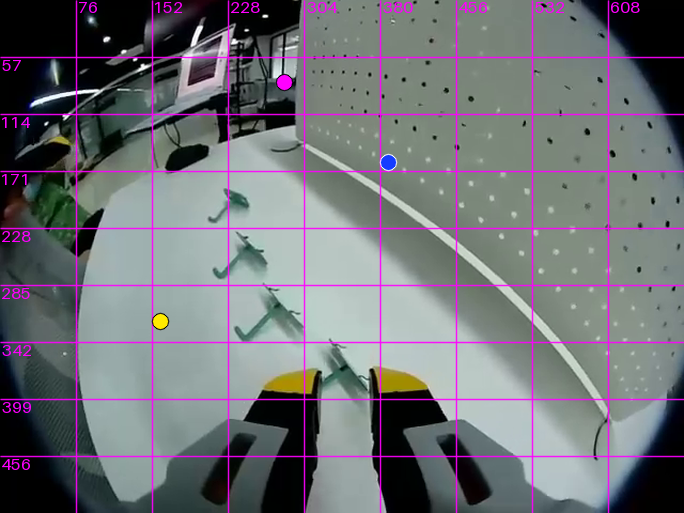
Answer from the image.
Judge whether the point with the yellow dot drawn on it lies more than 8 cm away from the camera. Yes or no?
yes

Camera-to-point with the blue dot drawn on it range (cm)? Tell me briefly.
Roughly 24.8 cm.

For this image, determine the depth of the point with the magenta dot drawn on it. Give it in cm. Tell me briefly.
Looks like 206.0 cm.

